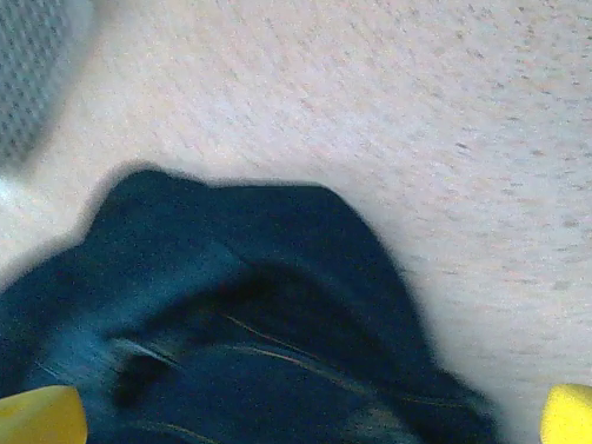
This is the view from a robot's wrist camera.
depth check: the spot at pixel (101, 330) vs the spot at pixel (165, 40), which is farther
the spot at pixel (165, 40)
distance camera the spot at pixel (506, 251)
23.6 centimeters
Depth of the spot at pixel (345, 266) from the viewer?
23.2 centimeters
How far off is the spot at pixel (165, 40) from the spot at pixel (255, 243)?
25.0 centimeters
ok so the spot at pixel (60, 99) and the spot at pixel (476, 249), which one is further away from the camera in this shot
the spot at pixel (60, 99)
